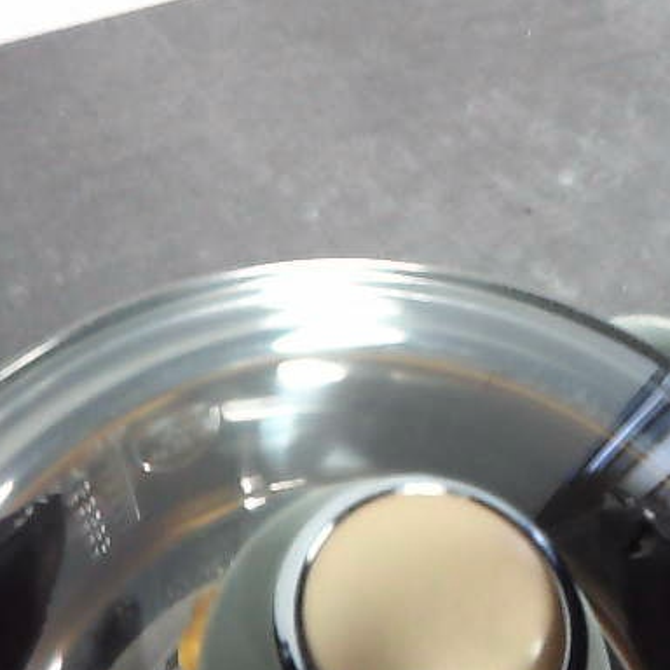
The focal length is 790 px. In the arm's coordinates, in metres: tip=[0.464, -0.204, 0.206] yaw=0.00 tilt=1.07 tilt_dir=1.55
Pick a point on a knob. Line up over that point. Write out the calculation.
Knob: at (435, 622)
Going straight down, the gripper lands at: (333, 516)
Error right in the image ≈ 0.015 m
Error up in the image ≈ -0.019 m
Image right, in the arm's axes = (cos(yaw), sin(yaw)) = (cos(0.00), sin(0.00)) = (1.000, 0.000)
Image up, in the arm's axes = (-sin(yaw), cos(yaw)) = (0.000, 1.000)
Move = error right × image right + error up × image up = 0.015 × (1.000, 0.000) + (-0.019) × (0.000, 1.000) = (0.015, -0.019) m
New position = tip + move = (0.464, -0.204) + (0.015, -0.019) = (0.479, -0.223) m
Length of the move = √(0.015² + (-0.019)²) = 0.024 m
Already lined up (within 0.02 m)? 0.024 ≥ 0.02, so no
